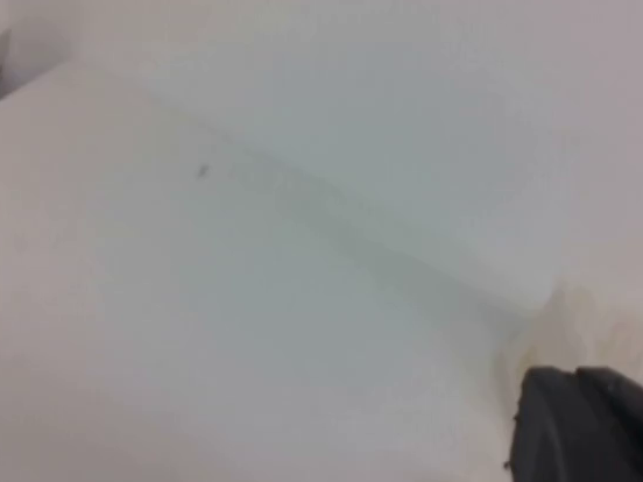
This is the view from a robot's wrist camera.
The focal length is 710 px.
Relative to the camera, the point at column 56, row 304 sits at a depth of 0.353 m.
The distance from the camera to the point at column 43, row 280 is 0.363 m.
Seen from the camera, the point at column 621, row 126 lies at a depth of 0.478 m.
